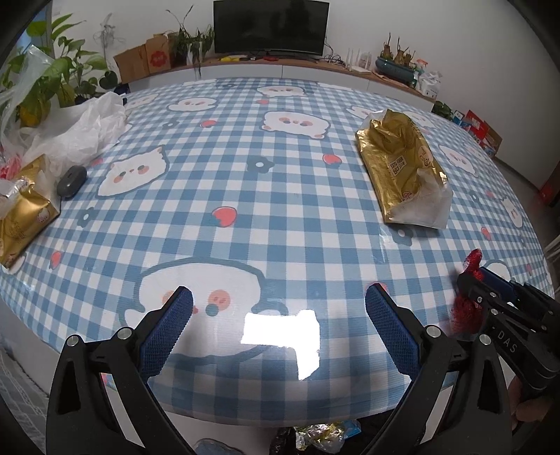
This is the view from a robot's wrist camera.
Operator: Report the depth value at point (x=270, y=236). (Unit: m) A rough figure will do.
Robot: 0.18 meters
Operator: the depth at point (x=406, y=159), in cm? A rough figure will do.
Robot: 20 centimeters
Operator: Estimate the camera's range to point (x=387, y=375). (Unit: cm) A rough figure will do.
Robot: 11 centimeters
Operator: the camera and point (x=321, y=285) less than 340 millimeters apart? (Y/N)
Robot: Y
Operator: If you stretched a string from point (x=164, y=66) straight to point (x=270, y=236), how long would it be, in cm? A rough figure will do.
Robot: 154 centimeters
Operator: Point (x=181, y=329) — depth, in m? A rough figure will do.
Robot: 0.09 meters
